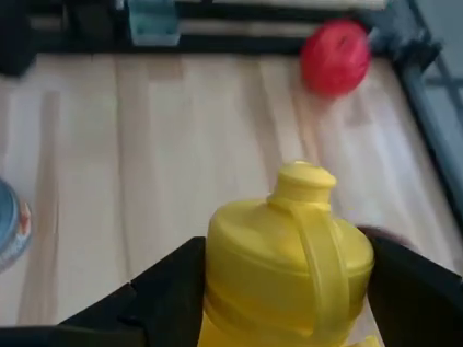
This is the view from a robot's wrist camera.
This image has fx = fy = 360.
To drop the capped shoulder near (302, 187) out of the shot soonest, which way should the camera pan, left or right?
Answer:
left
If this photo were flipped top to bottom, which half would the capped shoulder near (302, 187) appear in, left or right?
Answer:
right
